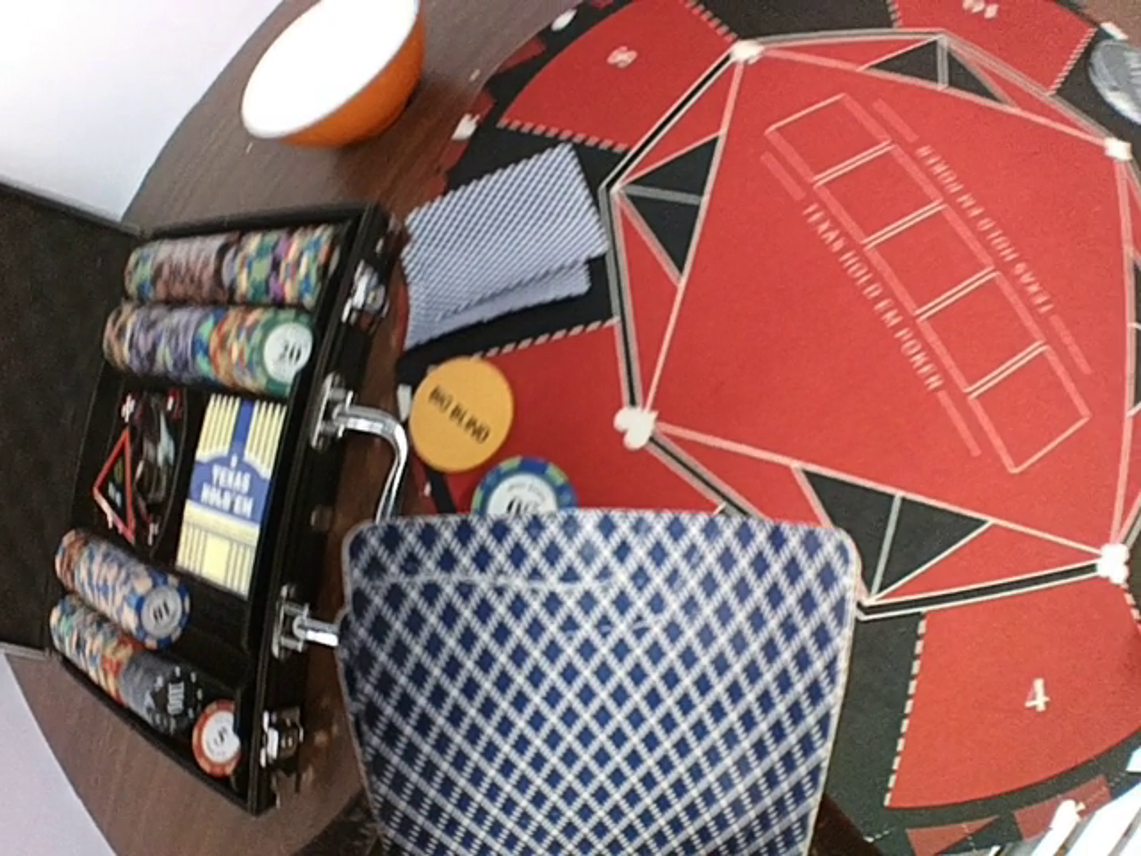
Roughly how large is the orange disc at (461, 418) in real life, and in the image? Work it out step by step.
Physical size ≈ 4.9 cm
Endpoints: (461, 359), (461, 471)
Apparent size = 471 − 359 = 112 px
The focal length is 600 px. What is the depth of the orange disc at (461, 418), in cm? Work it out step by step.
Depth = focal length × physical size ÷ apparent size = 600 × 4.9 ÷ 112 = 26.2 cm
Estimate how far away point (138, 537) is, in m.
0.272
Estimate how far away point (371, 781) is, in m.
0.064
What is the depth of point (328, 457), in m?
0.254
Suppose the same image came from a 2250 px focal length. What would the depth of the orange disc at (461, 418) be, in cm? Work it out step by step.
Depth = focal length × physical size ÷ apparent size = 2250 × 4.9 ÷ 112 = 98.4 cm
